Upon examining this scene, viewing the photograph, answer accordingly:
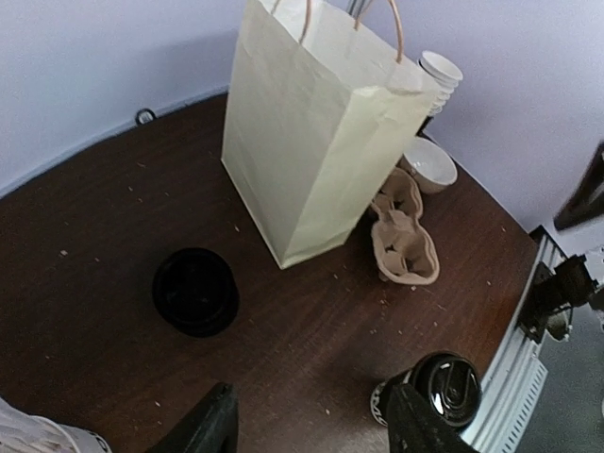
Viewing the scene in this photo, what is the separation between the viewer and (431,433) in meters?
0.062

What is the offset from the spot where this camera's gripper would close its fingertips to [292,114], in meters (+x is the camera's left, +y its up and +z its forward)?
(0.018, 0.160, 0.173)

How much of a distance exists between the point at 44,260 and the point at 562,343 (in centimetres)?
89.7

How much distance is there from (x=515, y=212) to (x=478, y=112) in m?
0.262

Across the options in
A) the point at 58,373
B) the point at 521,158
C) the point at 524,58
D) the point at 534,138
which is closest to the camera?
the point at 58,373

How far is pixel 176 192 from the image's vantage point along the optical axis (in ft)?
1.441

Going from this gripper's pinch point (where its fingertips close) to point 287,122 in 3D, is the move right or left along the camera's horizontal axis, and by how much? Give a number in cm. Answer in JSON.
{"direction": "left", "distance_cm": 2.2}

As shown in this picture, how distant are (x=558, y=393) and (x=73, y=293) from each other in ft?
2.595

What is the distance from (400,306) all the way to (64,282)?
1.515 feet

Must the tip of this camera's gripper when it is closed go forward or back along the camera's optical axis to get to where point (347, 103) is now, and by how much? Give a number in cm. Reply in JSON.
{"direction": "forward", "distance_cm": 11.7}

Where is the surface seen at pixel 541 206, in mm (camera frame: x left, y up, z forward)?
(-546, 71, 616)

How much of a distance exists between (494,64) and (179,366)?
2.562 feet

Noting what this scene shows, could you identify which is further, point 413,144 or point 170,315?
point 413,144

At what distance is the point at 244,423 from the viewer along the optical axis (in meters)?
0.305

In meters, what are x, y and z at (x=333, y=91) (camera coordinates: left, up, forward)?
(-0.017, 0.105, 0.214)

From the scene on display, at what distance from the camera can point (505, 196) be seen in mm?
679

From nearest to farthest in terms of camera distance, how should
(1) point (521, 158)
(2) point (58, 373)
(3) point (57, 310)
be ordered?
(2) point (58, 373) < (3) point (57, 310) < (1) point (521, 158)

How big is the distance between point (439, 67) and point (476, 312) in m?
0.449

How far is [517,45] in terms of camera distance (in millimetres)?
477

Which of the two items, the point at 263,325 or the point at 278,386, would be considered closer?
the point at 278,386

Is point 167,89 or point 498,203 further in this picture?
point 498,203

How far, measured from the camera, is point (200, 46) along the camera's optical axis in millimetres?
497

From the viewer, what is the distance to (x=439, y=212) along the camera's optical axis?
1.844 ft

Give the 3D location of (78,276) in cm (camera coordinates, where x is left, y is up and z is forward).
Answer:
(29.9, -5.3, 33.3)

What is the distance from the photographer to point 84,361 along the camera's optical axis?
285mm

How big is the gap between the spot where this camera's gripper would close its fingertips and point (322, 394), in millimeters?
285

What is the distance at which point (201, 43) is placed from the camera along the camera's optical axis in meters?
0.494
